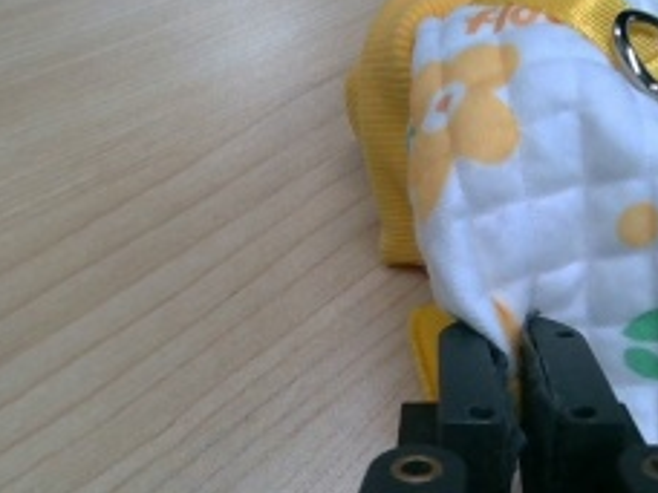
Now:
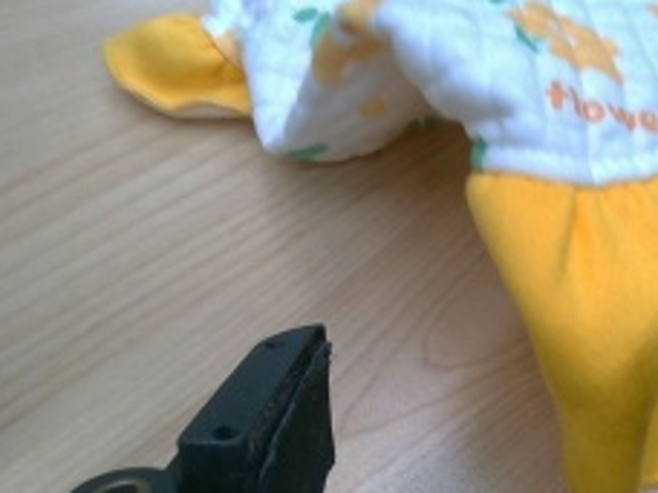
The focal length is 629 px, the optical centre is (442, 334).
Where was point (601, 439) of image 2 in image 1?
out of view
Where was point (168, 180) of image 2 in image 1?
[11, 398]
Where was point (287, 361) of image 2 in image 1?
on the gripper
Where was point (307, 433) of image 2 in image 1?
on the gripper
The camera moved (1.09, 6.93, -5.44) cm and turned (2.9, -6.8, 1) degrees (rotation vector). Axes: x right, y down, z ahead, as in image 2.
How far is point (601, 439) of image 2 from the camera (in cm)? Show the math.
Match in image 1: out of view, so can't triangulate
Depth by eye ~ 10.3 cm
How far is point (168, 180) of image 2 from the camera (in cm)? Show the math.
Match in image 1: (11, 398)
Lens distortion: small
Without the rotation = (11, 398) rotated by (-2.9, 6.8, -1) degrees = (112, 431)
Parallax in y = 431 - 180 = 251 px
Pixels from centre = 431 - 334 = 97 px
Depth = (focal length * move down - pixels from centre * move ahead) / parallax = (629 * 6.93 - 97 * (-5.44)) / 251 = (4358.97 - (-527.68)) / 251 = 4886.65 / 251 = 19.5 cm
